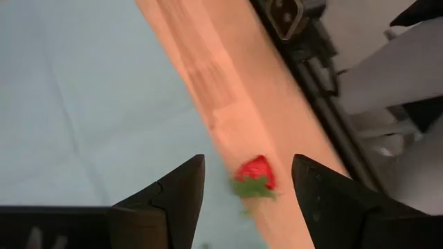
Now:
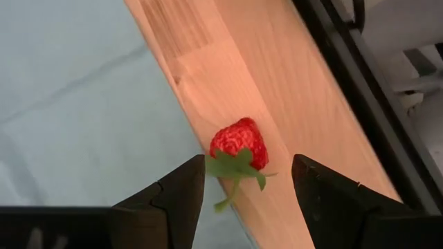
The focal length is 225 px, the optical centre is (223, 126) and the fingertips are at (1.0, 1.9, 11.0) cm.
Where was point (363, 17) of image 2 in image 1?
[338, 88]
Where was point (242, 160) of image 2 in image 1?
[259, 183]
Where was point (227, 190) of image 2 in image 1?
[246, 205]
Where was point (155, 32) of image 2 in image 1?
[197, 93]
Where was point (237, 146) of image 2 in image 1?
[255, 173]
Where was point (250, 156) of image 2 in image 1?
[265, 180]
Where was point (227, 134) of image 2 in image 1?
[248, 165]
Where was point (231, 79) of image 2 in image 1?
[250, 127]
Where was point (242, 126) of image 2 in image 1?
[258, 160]
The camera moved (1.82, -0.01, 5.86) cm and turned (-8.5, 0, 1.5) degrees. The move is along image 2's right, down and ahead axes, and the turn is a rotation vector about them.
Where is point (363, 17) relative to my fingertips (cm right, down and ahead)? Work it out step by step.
In image 1: (338, 88)
Lens distortion: small
With the camera's turn undone = (338, 88) rotated by (8.5, 0, -1.5) degrees = (341, 49)
Disparity in y = 49 - 17 = 32 px
Pixels from centre = 49 - 126 = -77 px
Depth = (focal length * move down - pixels from centre * move ahead) / disparity = (225 * (-0.01) - (-77) * 5.86) / 32 = (-2.25 - (-451.22)) / 32 = 448.97 / 32 = 14.0 cm
Right of the camera = (x - centre x) * depth / focal length = (363 - 223) * 14.0 / 225 = 8.7 cm
Down from the camera = (y - centre y) * depth / focal length = (17 - 126) * 14.0 / 225 = -6.8 cm
From the fingertips = (right, down, depth) - fingertips = (8.7, -6.8, 14.0) - (1.0, 1.9, 11.0) = (7.7, -8.7, 3.0) cm
Would the fingertips close on that exact spot? no
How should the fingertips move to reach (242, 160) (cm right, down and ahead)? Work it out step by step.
In image 1: (259, 183)
Lens distortion: small
With the camera's turn undone = (259, 183) rotated by (8.5, 0, -1.5) degrees = (259, 148)
Disparity in x = 259 - 242 = 17 px
Pixels from centre = 259 - 223 = 36 px
Depth = (focal length * move right - pixels from centre * move ahead) / disparity = (225 * 1.82 - 36 * 5.86) / 17 = (409.5 - 210.96) / 17 = 198.54 / 17 = 11.7 cm
Right of the camera = (x - centre x) * depth / focal length = (242 - 223) * 11.7 / 225 = 1.0 cm
Down from the camera = (y - centre y) * depth / focal length = (160 - 126) * 11.7 / 225 = 1.8 cm
From the fingertips = (right, down, depth) - fingertips = (1.0, 1.8, 11.7) - (1.0, 1.9, 11.0) = (0.0, -0.1, 0.7) cm
Would the fingertips close on that exact spot? maybe
